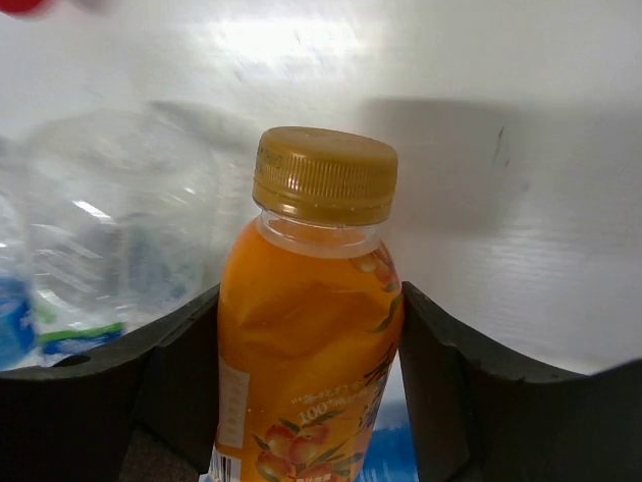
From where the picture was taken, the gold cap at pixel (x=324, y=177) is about 3.8 inches away.
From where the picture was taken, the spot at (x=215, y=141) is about 7.3 inches away.
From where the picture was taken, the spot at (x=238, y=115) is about 6.9 inches away.
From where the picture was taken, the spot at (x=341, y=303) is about 4.0 inches away.
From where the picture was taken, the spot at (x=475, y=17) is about 5.0 inches away.
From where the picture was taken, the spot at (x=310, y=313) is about 4.0 inches away.
